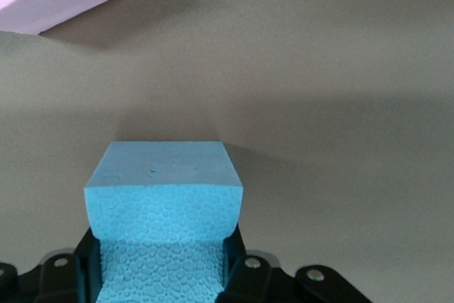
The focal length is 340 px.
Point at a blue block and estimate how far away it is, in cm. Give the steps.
Location: (163, 200)
Edges: (93, 231), (232, 231)
Apparent span = 232 - 93 = 139 px
Actual span: about 5.5 cm
Distance from the camera = focal length * actual span / apparent span = 340 * 5.5 / 139 = 13.5 cm
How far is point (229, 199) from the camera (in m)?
0.130
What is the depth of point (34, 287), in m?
0.109
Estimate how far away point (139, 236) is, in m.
0.132
